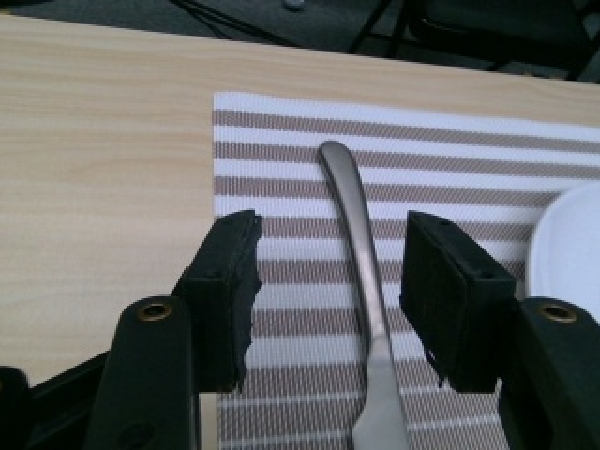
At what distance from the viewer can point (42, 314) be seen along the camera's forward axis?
149 mm

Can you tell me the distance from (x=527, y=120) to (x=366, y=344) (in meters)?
0.20

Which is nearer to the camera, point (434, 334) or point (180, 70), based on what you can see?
point (434, 334)

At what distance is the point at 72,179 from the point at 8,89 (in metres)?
0.07

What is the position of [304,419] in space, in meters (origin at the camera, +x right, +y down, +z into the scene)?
(0.002, 0.070, 0.146)

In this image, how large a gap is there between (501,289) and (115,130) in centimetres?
19.0

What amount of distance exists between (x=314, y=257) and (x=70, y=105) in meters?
0.14

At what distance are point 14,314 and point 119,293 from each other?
3.6 centimetres

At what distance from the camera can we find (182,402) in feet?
0.17

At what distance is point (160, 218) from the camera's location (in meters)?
0.18

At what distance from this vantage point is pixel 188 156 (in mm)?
202

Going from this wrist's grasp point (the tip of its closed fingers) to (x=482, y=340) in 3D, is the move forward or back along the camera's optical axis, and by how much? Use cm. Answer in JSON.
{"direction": "back", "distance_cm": 3.7}

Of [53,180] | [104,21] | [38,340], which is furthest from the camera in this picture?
[104,21]

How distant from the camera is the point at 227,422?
0.14m

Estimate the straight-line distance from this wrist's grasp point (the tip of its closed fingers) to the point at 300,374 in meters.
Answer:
0.07

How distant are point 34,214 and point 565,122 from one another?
32.0 centimetres

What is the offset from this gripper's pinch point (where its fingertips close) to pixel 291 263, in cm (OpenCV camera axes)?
(-1.3, 0.9, 6.6)

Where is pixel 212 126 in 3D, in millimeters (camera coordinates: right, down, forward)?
(-46, -52, 215)

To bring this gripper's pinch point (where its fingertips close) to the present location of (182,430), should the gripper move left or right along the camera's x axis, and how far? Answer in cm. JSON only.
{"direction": "left", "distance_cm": 2.3}

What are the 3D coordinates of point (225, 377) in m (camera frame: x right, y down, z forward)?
(-0.014, 0.030, 0.079)

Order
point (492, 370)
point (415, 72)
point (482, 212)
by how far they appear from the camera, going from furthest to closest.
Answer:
point (415, 72), point (482, 212), point (492, 370)

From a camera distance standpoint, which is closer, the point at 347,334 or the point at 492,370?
the point at 492,370

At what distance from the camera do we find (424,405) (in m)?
0.16

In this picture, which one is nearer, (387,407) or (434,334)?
(434,334)

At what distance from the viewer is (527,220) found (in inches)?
8.72

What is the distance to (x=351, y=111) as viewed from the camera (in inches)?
9.53

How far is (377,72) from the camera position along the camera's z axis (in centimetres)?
26.9
